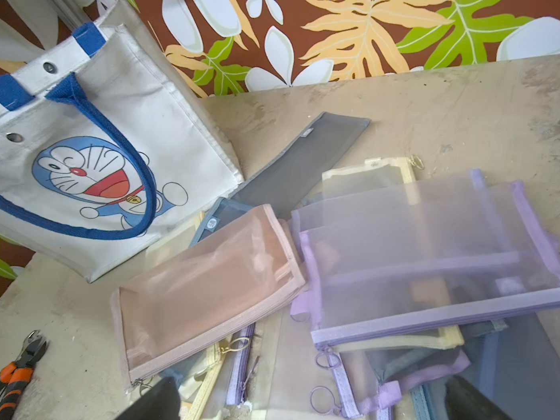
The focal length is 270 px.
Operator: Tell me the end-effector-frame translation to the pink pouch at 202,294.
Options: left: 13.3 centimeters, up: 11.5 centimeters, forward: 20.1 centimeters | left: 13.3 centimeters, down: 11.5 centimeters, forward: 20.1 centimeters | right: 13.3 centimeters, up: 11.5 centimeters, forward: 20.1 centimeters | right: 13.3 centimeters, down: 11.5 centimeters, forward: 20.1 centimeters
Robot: left: 13.3 centimeters, down: 11.5 centimeters, forward: 20.1 centimeters
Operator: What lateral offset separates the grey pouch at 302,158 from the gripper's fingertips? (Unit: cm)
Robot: left: 1.7 centimeters
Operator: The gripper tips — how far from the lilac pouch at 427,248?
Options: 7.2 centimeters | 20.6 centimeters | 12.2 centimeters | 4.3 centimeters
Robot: 20.6 centimeters
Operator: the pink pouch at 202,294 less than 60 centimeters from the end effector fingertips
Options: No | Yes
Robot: Yes
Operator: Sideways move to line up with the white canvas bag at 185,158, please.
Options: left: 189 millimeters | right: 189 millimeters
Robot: left: 189 millimeters
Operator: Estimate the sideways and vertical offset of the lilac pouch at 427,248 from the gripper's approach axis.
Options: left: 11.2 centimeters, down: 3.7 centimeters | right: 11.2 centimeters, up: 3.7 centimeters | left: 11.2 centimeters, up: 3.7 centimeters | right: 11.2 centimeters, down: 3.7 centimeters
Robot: right: 11.2 centimeters, down: 3.7 centimeters
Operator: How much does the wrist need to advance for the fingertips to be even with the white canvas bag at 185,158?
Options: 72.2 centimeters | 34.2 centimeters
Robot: 34.2 centimeters
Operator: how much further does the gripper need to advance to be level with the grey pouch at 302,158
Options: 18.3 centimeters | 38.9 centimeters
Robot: 38.9 centimeters
